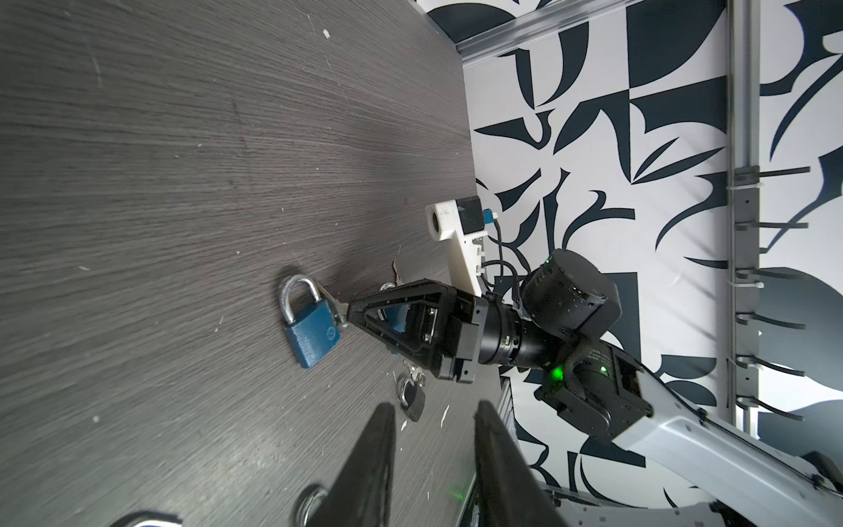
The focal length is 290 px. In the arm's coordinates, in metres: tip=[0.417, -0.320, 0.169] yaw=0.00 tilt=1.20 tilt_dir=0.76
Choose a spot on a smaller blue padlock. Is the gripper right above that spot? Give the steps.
Smaller blue padlock: at (311, 328)
Where the gripper would land: (185, 383)
Offset right in the image ~ 0.069 m
Offset up in the image ~ 0.027 m
Image right, in the arm's axes = (cos(yaw), sin(yaw)) = (cos(0.00), sin(0.00)) = (1.000, 0.000)
Image up, in the arm's axes = (-sin(yaw), cos(yaw)) = (0.000, 1.000)
Move = offset right * image right + offset up * image up = 0.069 * (1.000, 0.000) + 0.027 * (0.000, 1.000) = (0.069, 0.027) m
New position = tip + move = (0.417, -0.320) + (0.069, 0.027) = (0.486, -0.293) m
Distance to move = sqrt(0.069**2 + 0.027**2) = 0.074 m
Lined up (within 0.02 m)? 0.074 >= 0.02, so no
